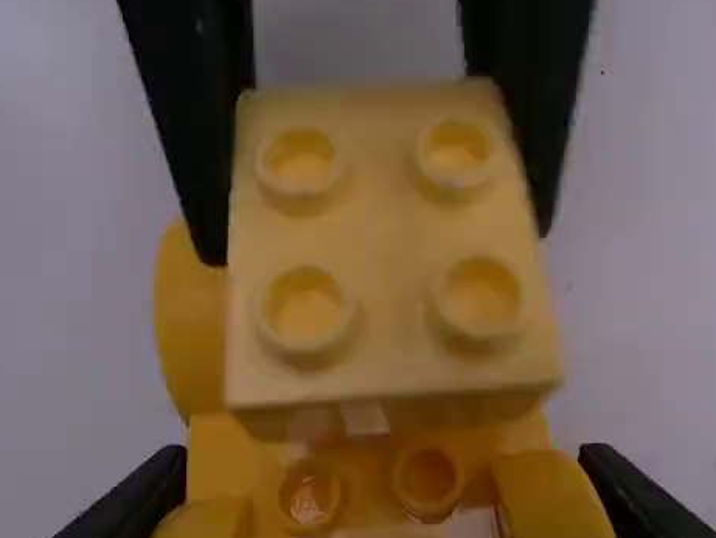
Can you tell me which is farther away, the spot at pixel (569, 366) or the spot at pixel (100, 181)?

spot at pixel (100, 181)

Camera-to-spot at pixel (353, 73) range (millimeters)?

150

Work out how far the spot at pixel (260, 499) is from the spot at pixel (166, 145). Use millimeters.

45

